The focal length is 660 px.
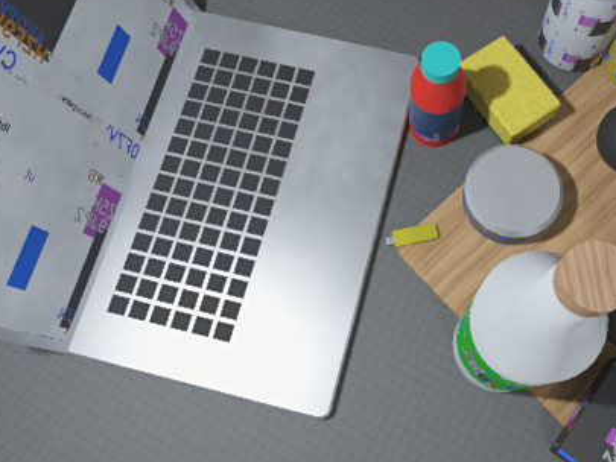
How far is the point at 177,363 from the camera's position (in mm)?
574

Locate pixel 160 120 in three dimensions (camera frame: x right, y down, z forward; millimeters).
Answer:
(-136, -104, 636)

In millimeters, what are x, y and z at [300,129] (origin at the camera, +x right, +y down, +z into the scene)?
(-6, -95, 615)

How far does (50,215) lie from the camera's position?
1.777ft

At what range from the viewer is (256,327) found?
22.52 inches

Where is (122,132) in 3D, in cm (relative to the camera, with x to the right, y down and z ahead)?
(-16.0, -8.7, 59.7)

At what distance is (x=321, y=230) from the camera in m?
0.586

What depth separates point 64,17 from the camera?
51.5 cm

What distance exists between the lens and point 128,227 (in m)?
0.612

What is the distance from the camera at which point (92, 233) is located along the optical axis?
1.926 feet

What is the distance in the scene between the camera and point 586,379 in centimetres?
53.0

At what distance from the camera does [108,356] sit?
584mm
